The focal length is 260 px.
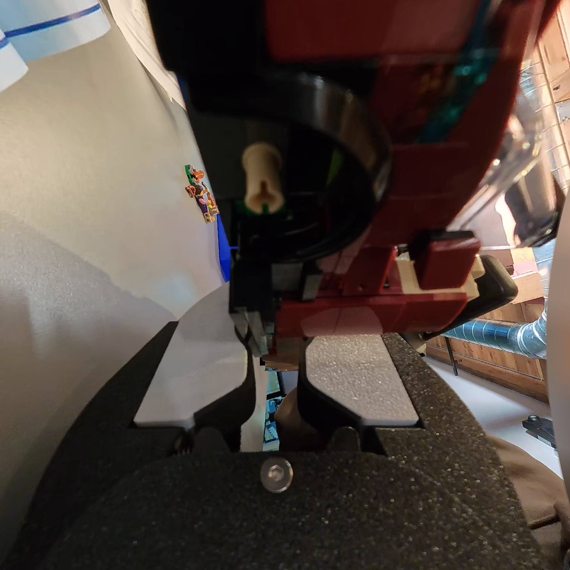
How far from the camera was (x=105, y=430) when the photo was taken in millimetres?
58

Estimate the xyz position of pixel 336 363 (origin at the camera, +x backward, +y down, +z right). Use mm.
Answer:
(-77, 23, 15)

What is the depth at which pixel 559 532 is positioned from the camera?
250 millimetres

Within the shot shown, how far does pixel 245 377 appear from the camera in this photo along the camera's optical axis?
0.07 meters

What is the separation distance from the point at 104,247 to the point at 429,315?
5.35 inches

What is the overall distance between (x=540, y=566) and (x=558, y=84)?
282.1 centimetres

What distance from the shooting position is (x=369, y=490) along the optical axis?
0.152 feet

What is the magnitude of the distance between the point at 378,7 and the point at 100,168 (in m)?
0.15

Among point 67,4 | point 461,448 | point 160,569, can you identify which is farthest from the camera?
point 67,4

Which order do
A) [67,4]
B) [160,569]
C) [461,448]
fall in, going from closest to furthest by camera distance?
1. [160,569]
2. [461,448]
3. [67,4]

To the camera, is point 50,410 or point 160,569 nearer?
point 160,569

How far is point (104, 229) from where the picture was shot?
12.6cm

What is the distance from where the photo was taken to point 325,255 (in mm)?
62

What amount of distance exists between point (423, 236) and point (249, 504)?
66mm

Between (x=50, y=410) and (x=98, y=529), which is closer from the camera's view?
(x=98, y=529)

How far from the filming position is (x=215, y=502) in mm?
44

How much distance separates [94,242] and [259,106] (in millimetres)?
109

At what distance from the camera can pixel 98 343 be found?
0.326ft

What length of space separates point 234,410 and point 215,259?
13.46 inches

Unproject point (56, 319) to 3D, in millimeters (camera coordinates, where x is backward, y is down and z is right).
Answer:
(-84, 11, -75)

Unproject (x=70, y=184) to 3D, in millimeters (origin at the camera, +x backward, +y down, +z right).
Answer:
(-110, -42, -90)

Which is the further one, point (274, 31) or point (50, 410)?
point (50, 410)

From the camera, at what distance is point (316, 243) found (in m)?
0.06
